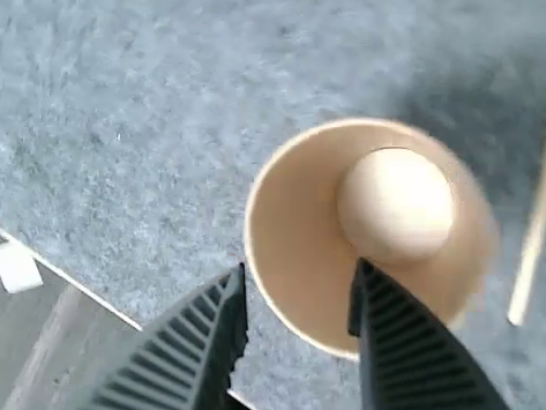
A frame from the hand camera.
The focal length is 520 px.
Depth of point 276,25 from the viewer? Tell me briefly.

In this image, the depth of point 276,25 is roughly 23.6 cm.

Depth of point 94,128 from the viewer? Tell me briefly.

In this image, the depth of point 94,128 is roughly 27.1 cm.

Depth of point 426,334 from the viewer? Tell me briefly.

In this image, the depth of point 426,334 is roughly 10.4 cm.

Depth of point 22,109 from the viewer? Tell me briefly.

In this image, the depth of point 22,109 is roughly 27.5 cm.

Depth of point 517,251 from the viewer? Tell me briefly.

In this image, the depth of point 517,251 is roughly 23.2 cm.

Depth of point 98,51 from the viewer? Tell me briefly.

In this image, the depth of point 98,51 is roughly 26.3 cm.

